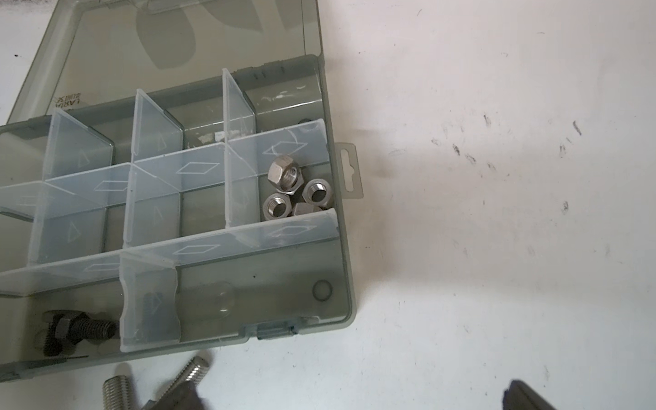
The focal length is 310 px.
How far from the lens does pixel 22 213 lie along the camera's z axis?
10.81 inches

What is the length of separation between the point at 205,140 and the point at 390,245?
0.647ft

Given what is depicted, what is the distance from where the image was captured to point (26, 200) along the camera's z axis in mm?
264

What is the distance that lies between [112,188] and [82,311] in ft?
0.33

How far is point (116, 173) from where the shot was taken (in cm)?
24.6

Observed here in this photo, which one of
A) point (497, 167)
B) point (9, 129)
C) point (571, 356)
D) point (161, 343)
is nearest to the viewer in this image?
point (571, 356)

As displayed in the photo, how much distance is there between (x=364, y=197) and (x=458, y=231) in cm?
7.9

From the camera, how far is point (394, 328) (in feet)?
0.71

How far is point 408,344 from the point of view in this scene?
0.21 meters

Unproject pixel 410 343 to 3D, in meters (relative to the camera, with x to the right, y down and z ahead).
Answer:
(0.060, 0.094, 0.212)

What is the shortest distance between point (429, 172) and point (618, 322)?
0.536 ft

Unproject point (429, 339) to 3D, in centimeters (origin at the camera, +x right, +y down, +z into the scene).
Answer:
(7.4, 9.0, 21.1)

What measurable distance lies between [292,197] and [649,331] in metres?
0.27

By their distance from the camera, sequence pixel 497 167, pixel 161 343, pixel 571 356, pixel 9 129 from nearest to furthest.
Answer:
pixel 571 356, pixel 161 343, pixel 497 167, pixel 9 129

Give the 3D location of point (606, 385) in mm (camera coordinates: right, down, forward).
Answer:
(182, 110, 181)

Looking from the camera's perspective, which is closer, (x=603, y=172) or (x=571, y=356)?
(x=571, y=356)

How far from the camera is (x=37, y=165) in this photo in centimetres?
31.2

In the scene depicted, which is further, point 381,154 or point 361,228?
point 381,154

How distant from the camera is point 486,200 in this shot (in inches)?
9.39

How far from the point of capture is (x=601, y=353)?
0.617 ft

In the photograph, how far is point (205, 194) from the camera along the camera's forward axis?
11.18 inches

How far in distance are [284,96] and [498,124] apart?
7.40 inches

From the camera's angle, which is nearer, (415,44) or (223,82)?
(223,82)
